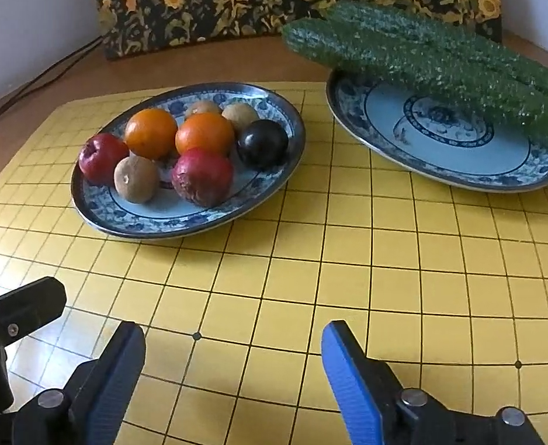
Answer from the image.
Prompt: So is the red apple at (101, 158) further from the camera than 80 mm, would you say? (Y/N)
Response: Y

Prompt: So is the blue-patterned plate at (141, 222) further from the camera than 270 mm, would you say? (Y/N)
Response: N

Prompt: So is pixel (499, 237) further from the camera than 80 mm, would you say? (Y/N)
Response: Y

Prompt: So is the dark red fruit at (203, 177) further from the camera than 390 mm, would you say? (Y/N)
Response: N

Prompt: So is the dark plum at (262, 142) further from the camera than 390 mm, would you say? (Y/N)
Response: N

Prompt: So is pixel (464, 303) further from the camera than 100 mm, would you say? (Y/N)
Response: Y

